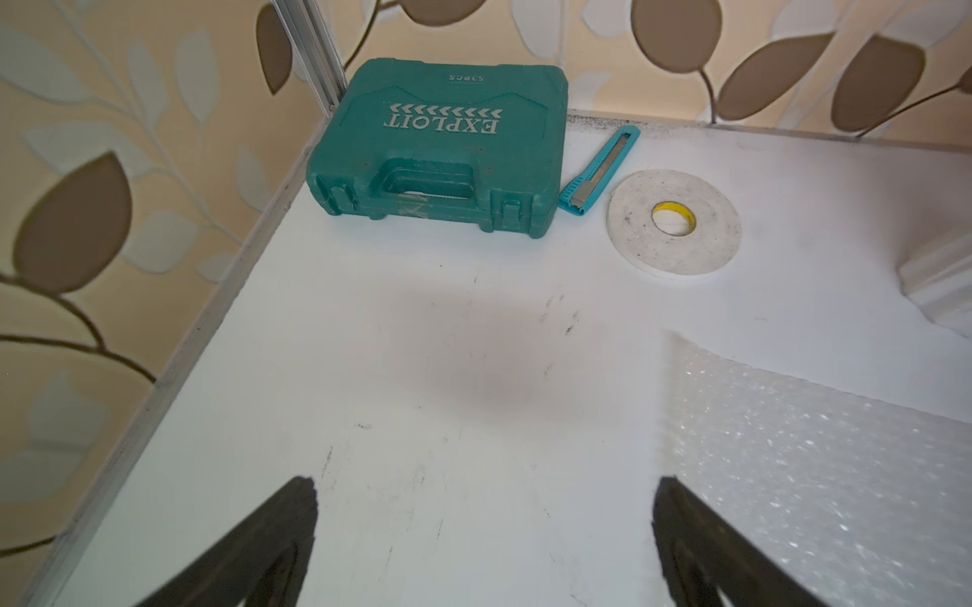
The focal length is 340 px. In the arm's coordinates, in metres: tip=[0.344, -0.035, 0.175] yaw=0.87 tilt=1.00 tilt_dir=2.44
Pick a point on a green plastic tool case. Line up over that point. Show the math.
Green plastic tool case: at (443, 140)
Going straight down, the gripper lands at: (485, 505)
Offset right in the picture ≈ -0.041 m
Offset up in the picture ≈ 0.292 m
Picture right, in the arm's axes = (cos(yaw), sin(yaw)) = (cos(0.87), sin(0.87)) = (0.645, 0.764)
Picture up, in the arm's axes = (-sin(yaw), cos(yaw)) = (-0.764, 0.645)
Move = offset right × picture right + offset up × picture up = -0.041 × (0.645, 0.764) + 0.292 × (-0.764, 0.645) = (-0.250, 0.157) m
Goal = tip + move = (0.344, -0.035) + (-0.250, 0.157) = (0.094, 0.122) m
Distance to move = √((-0.250)² + 0.157²) = 0.295 m
Lined up before moving (within 0.02 m)? 0.295 ≥ 0.02, so no
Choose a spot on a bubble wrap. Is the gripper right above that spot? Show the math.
Bubble wrap: at (835, 475)
Going straight down, the gripper lands at: (485, 505)
Offset right in the picture ≈ 0.242 m
Offset up in the picture ≈ 0.017 m
Picture right, in the arm's axes = (cos(yaw), sin(yaw)) = (cos(0.87), sin(0.87)) = (0.645, 0.764)
Picture up, in the arm's axes = (-sin(yaw), cos(yaw)) = (-0.764, 0.645)
Move = offset right × picture right + offset up × picture up = 0.242 × (0.645, 0.764) + 0.017 × (-0.764, 0.645) = (0.143, 0.196) m
Goal = tip + move = (0.344, -0.035) + (0.143, 0.196) = (0.487, 0.161) m
Distance to move = √(0.143² + 0.196²) = 0.243 m
Lined up (within 0.02 m)? 0.243 ≥ 0.02, so no
